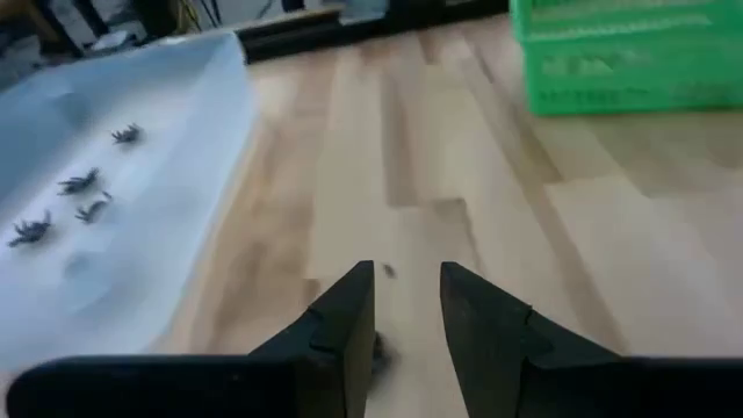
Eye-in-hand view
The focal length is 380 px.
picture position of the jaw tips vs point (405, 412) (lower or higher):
Higher
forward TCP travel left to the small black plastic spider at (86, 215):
144 mm
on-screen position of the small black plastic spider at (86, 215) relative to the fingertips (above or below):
Above
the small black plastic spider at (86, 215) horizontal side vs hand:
Left
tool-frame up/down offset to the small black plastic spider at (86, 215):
Down: 34 mm
